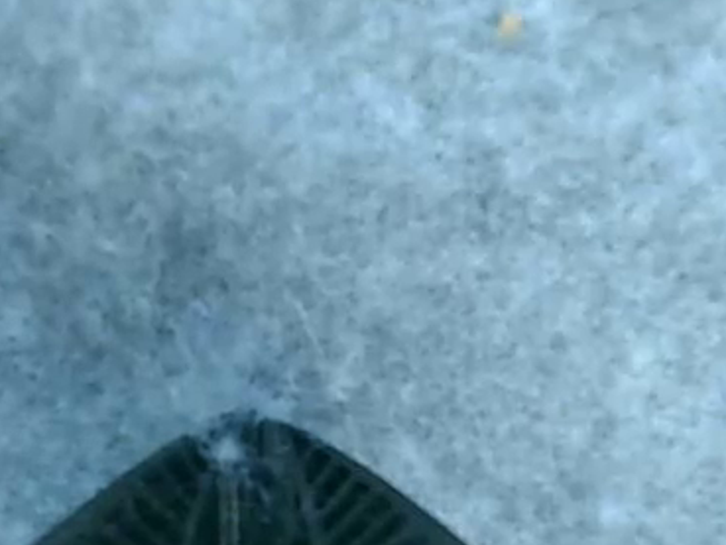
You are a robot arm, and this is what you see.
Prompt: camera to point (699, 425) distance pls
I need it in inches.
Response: It's roughly 5 inches from the lens.

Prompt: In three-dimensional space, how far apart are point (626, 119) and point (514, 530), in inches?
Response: It comes to 2 inches.

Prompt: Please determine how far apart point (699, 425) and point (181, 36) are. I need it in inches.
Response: roughly 3 inches

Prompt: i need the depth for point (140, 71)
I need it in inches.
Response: Point (140, 71) sits about 4 inches away.

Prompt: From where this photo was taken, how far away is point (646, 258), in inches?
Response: 5 inches or so.

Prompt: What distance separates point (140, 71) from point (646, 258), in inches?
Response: Around 3 inches.

